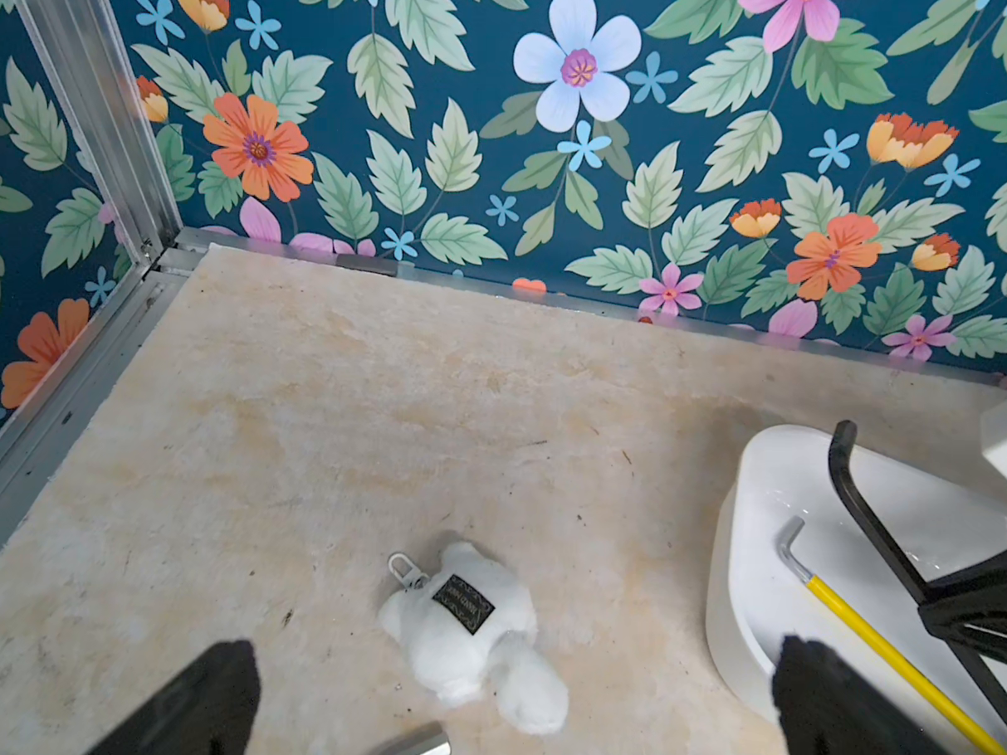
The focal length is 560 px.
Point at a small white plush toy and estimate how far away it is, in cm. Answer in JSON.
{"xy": [461, 625], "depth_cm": 28.0}
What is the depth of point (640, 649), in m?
0.326
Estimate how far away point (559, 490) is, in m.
0.385
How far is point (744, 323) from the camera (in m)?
0.531
